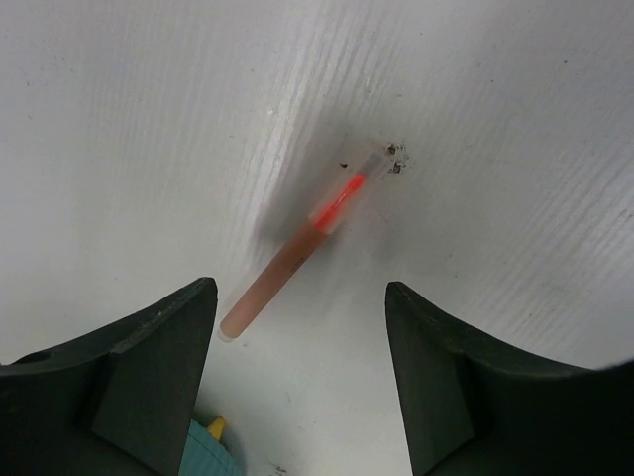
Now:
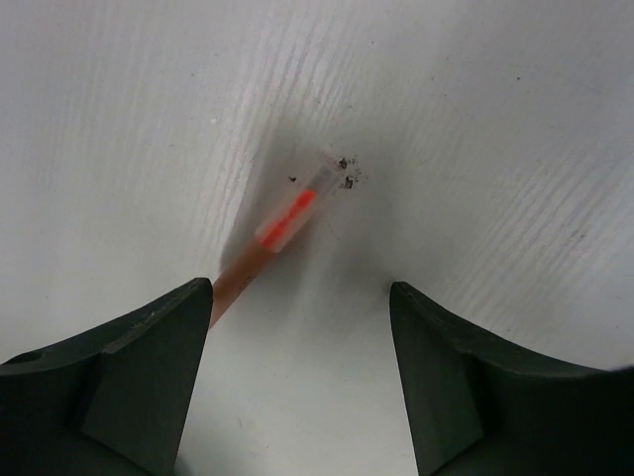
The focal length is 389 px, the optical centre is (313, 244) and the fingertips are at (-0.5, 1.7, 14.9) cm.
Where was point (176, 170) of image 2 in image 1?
[235, 158]
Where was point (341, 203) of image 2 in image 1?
[389, 187]
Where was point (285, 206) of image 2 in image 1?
[337, 191]
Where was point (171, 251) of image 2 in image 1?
[229, 234]
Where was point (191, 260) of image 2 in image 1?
[247, 242]
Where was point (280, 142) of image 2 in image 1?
[332, 130]
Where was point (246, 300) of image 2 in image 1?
[297, 281]
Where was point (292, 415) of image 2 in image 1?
[338, 391]
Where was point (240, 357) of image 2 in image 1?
[289, 336]
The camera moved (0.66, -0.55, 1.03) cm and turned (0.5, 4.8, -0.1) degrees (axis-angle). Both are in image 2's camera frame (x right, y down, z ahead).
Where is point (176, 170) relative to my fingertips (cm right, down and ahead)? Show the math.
Match in image 1: (235, 158)
Lens distortion: small
With the camera's turn undone = (235, 158) rotated by (-0.5, -4.8, 0.1) degrees = (201, 160)
Disparity in x = 201 - 176 = 25 px
Pixels from centre = 201 - 313 = -112 px
Depth = (focal length * move right - pixels from centre * move ahead) / disparity = (389 * 0.66 - (-112) * 1.03) / 25 = (256.74 - (-115.36)) / 25 = 372.1 / 25 = 14.9 cm
Right of the camera = (x - centre x) * depth / focal length = (176 - 313) * 14.9 / 389 = -5.2 cm
Down from the camera = (y - centre y) * depth / focal length = (170 - 244) * 14.9 / 389 = -2.8 cm
From the fingertips = (right, down, depth) - fingertips = (-5.2, -2.8, 14.9) - (-0.5, 1.7, 14.9) = (-4.7, -4.5, 0.0) cm
Is that point where the fingertips would close? no
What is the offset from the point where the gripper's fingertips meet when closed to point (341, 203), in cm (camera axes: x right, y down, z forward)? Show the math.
Match in image 1: (389, 187)
Lens distortion: small
With the camera's turn undone = (389, 187) rotated by (-0.5, -4.8, 0.1) degrees = (356, 191)
Disparity in x = 356 - 341 = 15 px
Pixels from centre = 356 - 313 = 43 px
Depth = (focal length * move right - pixels from centre * move ahead) / disparity = (389 * 0.66 - 43 * 1.03) / 15 = (256.74 - 44.29) / 15 = 212.45 / 15 = 14.2 cm
Right of the camera = (x - centre x) * depth / focal length = (341 - 313) * 14.2 / 389 = 1.0 cm
Down from the camera = (y - centre y) * depth / focal length = (203 - 244) * 14.2 / 389 = -1.5 cm
From the fingertips = (right, down, depth) - fingertips = (1.0, -1.5, 14.2) - (-0.5, 1.7, 14.9) = (1.5, -3.2, -0.7) cm
Is that point where the fingertips would close? no
